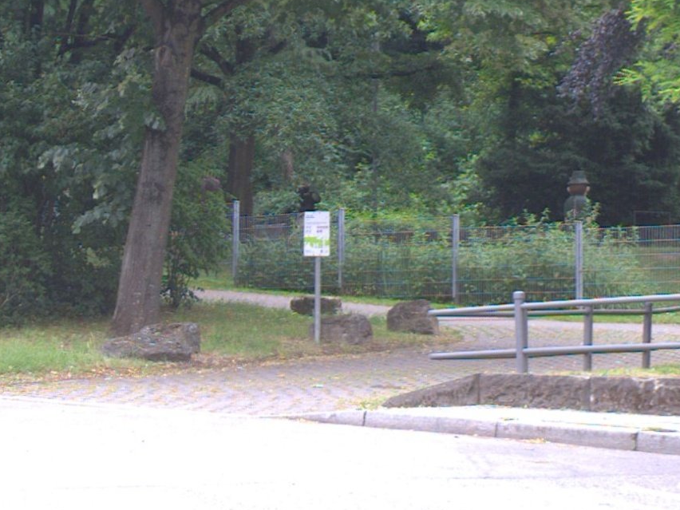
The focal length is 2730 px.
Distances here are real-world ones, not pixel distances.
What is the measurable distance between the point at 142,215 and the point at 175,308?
1.15 m

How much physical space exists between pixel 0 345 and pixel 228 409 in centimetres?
694

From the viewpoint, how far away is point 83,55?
122 feet

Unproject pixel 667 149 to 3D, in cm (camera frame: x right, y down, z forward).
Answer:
(738, -237, 6198)

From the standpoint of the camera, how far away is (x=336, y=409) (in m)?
21.8

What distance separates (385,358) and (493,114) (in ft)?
109

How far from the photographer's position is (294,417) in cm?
2076

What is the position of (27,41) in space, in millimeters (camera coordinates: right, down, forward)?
(-4150, -2823, 36188)

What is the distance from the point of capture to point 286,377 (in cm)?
2603

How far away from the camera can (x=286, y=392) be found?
949 inches

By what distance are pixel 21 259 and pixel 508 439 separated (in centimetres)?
1518

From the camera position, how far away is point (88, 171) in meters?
31.3

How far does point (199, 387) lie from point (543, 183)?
36.7m

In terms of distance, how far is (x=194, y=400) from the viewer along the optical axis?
23022 millimetres

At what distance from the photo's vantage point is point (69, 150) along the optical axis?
33014 millimetres

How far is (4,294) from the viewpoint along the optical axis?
32.9 metres

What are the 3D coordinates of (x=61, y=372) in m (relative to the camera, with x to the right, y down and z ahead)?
(-2.61, 1.09, 25.55)
